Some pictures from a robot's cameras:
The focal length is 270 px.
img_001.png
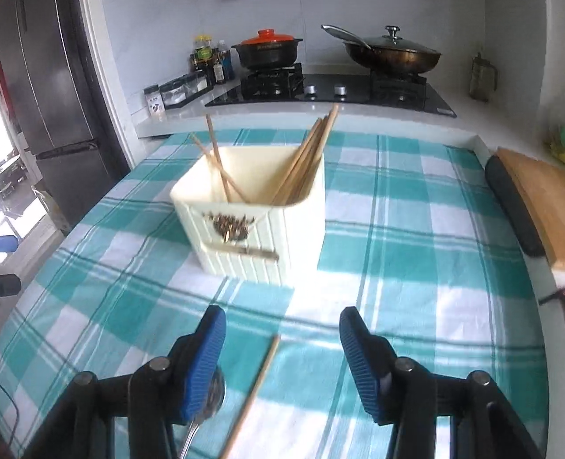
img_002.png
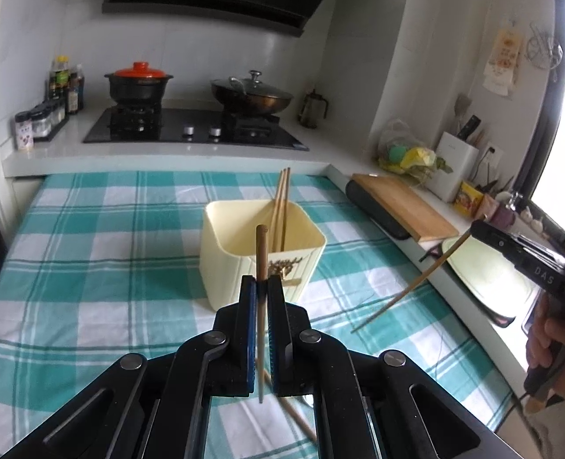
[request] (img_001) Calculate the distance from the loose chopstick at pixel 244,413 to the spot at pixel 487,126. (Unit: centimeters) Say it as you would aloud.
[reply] Eighty-three centimetres
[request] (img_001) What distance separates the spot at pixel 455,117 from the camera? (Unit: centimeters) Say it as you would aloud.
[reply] Fifty-eight centimetres
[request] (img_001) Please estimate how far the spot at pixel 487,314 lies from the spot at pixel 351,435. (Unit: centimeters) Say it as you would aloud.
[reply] Twenty-two centimetres
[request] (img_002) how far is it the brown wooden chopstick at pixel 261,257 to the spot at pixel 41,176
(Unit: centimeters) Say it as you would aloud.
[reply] Seventy-six centimetres
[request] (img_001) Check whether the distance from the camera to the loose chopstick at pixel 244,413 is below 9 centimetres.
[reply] No
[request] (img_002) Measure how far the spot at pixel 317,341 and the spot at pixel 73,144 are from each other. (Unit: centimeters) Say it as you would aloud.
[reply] Eighty-four centimetres
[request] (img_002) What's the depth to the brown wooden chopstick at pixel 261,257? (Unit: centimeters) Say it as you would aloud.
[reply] Fourteen centimetres
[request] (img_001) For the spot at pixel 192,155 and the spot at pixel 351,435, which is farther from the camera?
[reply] The spot at pixel 192,155
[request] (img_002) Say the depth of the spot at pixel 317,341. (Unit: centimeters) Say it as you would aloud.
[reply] Seven centimetres
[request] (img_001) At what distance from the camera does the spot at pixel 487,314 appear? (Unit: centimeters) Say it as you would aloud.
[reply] Twenty-five centimetres
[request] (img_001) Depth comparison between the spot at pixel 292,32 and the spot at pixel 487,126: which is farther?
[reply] The spot at pixel 292,32
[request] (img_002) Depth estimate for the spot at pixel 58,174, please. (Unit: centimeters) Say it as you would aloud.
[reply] Fifty-three centimetres
